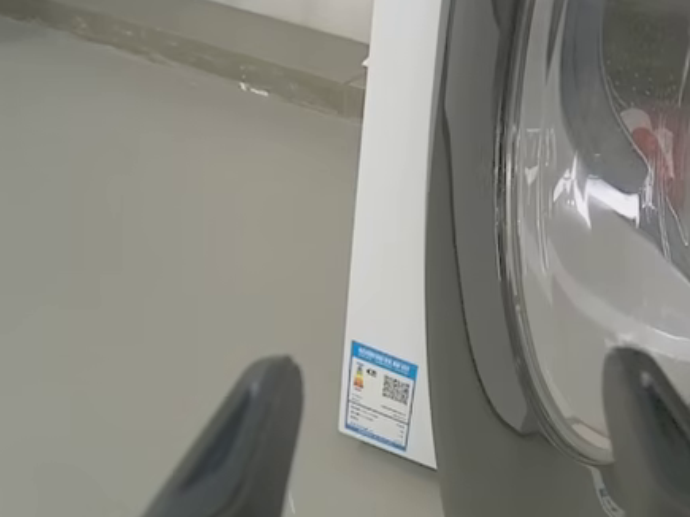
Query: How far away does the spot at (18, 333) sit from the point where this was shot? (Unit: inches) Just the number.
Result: 37.0
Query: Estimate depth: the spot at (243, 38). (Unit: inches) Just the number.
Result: 63.5
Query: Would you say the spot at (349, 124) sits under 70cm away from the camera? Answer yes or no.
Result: no
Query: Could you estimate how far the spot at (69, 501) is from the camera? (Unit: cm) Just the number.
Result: 73.3
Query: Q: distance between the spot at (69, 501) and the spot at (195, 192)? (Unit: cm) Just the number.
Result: 61.3
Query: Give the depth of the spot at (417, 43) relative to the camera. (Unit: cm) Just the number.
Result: 55.4
